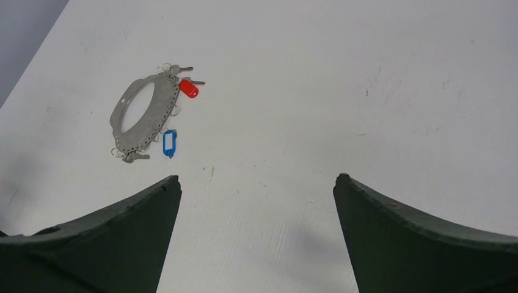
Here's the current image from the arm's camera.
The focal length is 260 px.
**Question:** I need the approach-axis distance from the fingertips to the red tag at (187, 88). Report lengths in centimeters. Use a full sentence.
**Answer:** Counting only the direction the gripper points, the red tag at (187, 88) is ahead of the jaw tips by 31.9 cm.

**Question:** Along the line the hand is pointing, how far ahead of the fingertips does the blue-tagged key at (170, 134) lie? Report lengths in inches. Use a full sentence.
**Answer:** The blue-tagged key at (170, 134) lies ahead of the gripper tips, along the gripper axis, by 9.3 in.

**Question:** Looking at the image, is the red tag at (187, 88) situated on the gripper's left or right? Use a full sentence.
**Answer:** The red tag at (187, 88) is positioned to the gripper's left.

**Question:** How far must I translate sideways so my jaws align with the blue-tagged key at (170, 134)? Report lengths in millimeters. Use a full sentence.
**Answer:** The left-right offset of the blue-tagged key at (170, 134) with respect to the end effector is 157 mm to the left.

